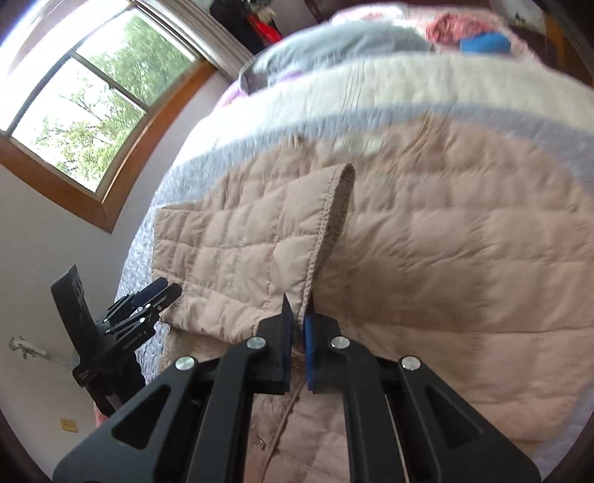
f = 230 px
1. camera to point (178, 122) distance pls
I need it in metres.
1.262 meters.
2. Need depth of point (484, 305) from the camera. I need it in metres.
0.114 meters.
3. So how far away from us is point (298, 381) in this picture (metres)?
0.179 meters.
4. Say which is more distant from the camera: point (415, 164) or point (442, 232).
Point (415, 164).
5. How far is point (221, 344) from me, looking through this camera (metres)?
0.229 meters.
